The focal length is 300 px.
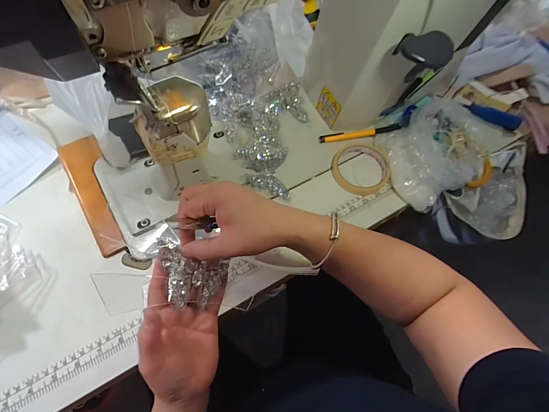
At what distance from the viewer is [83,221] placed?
0.425m

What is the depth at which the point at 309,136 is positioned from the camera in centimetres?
51.2

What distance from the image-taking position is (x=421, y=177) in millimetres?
446

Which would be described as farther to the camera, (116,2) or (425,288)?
(425,288)

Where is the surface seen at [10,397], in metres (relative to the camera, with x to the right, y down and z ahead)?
(-0.294, 0.214, 0.334)

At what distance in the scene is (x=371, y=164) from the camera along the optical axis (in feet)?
1.630

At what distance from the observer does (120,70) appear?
24.2 cm

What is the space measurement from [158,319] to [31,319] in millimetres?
235

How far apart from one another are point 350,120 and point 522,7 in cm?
56.9

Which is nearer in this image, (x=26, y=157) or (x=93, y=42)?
(x=93, y=42)

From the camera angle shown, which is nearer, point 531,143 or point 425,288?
point 425,288

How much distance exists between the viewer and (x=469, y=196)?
0.487 metres

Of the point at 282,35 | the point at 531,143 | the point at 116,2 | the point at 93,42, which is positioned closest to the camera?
the point at 116,2

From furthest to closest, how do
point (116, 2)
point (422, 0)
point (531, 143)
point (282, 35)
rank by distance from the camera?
1. point (531, 143)
2. point (282, 35)
3. point (422, 0)
4. point (116, 2)

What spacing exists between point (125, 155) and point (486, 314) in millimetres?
475

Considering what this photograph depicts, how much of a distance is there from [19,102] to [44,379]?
17.57 inches

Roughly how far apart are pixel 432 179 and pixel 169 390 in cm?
41.7

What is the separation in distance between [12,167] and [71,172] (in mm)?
106

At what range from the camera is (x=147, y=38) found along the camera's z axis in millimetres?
207

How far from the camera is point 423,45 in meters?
0.349

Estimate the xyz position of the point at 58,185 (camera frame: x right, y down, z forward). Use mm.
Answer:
(-324, -31, 451)

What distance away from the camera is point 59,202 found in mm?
439

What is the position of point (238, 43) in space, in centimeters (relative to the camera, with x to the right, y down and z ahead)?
(-5.9, -26.7, 49.3)
